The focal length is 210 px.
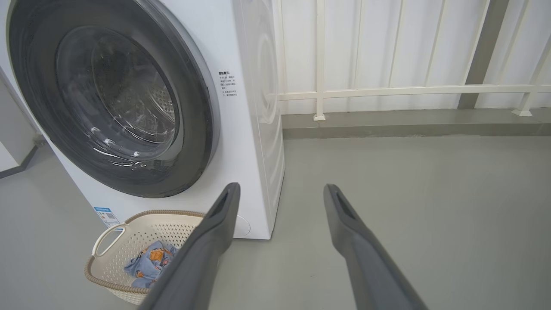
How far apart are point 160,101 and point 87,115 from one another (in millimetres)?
191

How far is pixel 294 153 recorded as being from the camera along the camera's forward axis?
1.070 meters

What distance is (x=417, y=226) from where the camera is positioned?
609mm

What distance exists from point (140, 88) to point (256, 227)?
1.480 ft

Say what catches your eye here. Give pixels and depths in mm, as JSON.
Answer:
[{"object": "door", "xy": [116, 99], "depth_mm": 528}, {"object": "white railing", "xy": [387, 90], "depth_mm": 1079}]

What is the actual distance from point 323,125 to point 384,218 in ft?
2.058

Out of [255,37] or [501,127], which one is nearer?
[255,37]

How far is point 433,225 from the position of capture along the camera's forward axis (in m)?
0.604

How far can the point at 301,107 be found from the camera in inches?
49.11

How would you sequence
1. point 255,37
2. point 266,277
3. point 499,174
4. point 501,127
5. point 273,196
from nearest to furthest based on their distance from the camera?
point 255,37 → point 266,277 → point 273,196 → point 499,174 → point 501,127

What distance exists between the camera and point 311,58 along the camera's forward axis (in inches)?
43.48

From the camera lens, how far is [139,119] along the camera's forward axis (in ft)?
1.766

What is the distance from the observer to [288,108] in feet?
4.157

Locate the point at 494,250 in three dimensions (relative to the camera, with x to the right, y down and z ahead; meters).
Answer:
(0.565, 0.242, 0.511)

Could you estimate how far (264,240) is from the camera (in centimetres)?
63.2

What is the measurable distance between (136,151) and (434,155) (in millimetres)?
1113

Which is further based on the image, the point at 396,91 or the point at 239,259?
the point at 396,91

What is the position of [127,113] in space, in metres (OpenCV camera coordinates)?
(-0.376, -0.108, 0.542)
